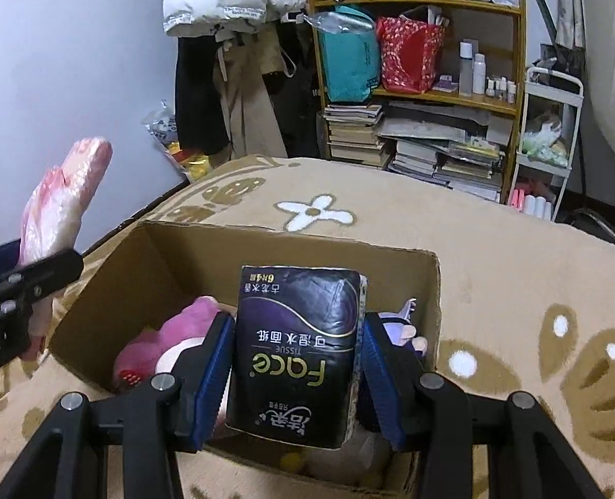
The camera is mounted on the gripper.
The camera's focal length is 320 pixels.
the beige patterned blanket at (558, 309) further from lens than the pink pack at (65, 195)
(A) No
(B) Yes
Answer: (B)
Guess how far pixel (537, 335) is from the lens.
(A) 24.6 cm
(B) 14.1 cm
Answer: (A)
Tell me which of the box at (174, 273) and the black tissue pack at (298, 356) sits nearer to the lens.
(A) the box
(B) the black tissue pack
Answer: (B)
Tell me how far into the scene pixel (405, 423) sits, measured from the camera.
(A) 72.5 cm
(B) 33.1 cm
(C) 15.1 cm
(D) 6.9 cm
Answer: (D)
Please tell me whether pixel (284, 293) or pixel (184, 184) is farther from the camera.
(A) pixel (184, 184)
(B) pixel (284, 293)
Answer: (A)
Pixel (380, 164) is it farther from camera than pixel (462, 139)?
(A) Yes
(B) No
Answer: (A)
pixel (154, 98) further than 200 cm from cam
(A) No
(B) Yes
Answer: (A)
